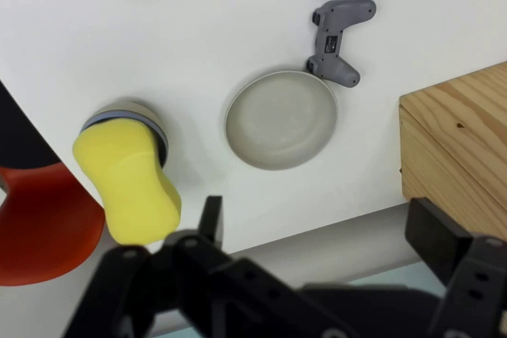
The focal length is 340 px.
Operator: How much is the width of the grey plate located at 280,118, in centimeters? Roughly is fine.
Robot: Somewhere near 23 cm.
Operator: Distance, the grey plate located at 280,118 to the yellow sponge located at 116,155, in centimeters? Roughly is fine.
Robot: 33 cm
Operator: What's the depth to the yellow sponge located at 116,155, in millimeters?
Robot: Somewhere near 553 mm.
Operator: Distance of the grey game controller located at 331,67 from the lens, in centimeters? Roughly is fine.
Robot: Its depth is about 63 cm.
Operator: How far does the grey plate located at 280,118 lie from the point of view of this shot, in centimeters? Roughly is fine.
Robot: That's 71 cm.
